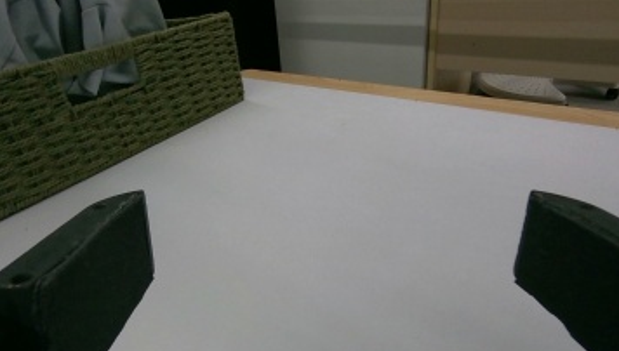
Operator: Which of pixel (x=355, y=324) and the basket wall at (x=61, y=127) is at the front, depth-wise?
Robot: pixel (x=355, y=324)
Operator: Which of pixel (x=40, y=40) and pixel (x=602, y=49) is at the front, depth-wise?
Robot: pixel (x=40, y=40)
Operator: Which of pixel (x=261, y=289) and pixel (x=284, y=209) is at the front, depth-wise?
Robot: pixel (x=261, y=289)
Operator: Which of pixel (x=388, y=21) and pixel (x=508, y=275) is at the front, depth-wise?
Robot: pixel (x=508, y=275)
